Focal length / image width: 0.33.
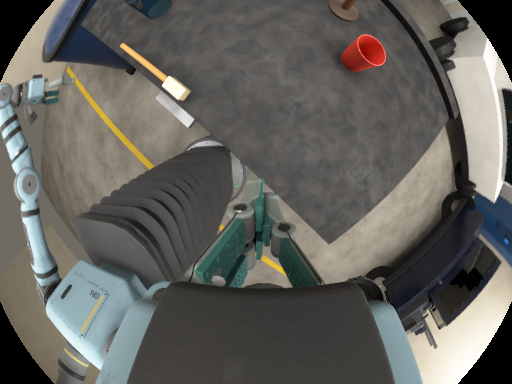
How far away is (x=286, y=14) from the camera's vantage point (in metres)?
0.218

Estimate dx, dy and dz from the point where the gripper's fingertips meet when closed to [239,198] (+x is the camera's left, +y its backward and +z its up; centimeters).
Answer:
(14.9, -131.8, -4.1)

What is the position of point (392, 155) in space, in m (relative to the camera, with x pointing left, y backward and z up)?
(-0.367, -0.339, 0.098)

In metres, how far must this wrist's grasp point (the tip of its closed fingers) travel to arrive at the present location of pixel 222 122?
0.272

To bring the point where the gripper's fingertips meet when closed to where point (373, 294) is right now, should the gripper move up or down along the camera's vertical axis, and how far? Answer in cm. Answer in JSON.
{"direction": "down", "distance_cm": 1.7}

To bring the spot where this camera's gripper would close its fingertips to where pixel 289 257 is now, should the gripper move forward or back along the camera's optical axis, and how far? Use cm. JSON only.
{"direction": "back", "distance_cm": 5.5}

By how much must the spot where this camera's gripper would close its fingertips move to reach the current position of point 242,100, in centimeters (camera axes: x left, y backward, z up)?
(3.4, -18.2, 20.6)

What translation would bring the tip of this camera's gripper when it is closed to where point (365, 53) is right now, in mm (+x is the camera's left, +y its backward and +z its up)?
(-234, -88, 317)

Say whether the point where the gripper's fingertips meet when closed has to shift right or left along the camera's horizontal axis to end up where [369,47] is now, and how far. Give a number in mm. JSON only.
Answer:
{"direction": "right", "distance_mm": 229}

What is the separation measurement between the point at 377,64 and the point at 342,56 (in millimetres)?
83

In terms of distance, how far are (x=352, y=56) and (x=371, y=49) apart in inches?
2.42

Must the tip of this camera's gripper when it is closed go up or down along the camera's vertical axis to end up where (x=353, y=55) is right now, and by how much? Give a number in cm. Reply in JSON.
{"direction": "up", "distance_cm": 27.6}

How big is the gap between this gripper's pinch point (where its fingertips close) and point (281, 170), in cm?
25.6

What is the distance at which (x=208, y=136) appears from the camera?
3.690 ft

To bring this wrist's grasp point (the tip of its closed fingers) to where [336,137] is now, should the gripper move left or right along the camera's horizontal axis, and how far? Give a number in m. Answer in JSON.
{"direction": "right", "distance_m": 0.176}

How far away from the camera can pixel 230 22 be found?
0.232m

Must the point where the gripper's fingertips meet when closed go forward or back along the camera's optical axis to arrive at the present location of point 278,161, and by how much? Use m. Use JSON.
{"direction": "forward", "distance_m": 0.234}

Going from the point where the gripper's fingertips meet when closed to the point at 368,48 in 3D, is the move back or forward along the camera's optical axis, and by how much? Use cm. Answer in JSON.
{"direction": "forward", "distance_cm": 6.8}

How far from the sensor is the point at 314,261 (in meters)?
1.752
